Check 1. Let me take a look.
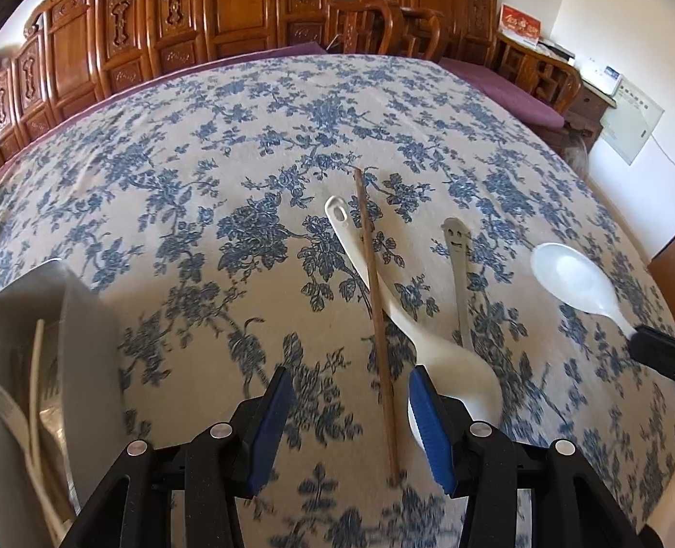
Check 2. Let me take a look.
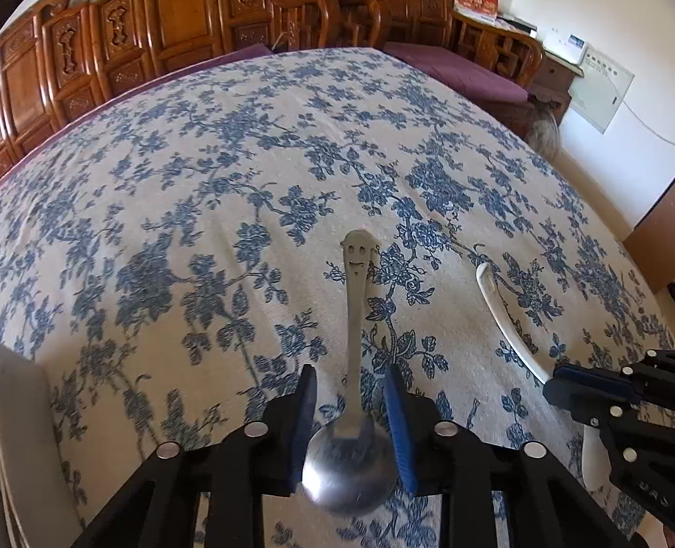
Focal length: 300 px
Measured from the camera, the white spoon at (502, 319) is 6.2 inches away.
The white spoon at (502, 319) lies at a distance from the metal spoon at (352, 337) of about 3.6 inches.
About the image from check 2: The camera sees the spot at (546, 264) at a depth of 7.5 inches.
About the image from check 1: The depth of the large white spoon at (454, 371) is 5.1 inches.
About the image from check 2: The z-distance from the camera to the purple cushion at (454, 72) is 27.7 inches.
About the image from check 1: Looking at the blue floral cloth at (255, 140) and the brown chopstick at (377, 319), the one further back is the blue floral cloth.
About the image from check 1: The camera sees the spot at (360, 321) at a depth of 6.3 inches.
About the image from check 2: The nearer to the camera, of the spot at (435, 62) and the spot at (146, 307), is the spot at (146, 307).
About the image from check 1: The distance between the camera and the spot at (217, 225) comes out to 7.7 inches.
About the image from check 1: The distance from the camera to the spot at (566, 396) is 5.4 inches.
